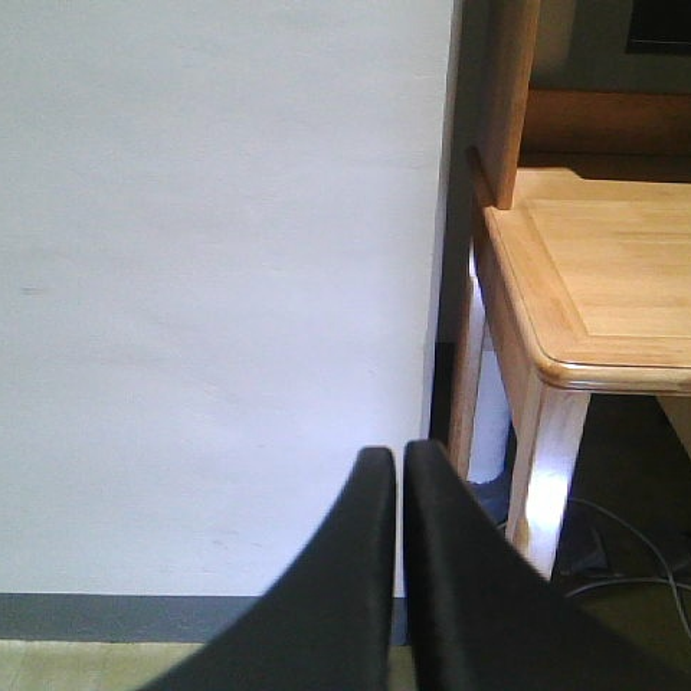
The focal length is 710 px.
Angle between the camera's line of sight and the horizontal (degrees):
33
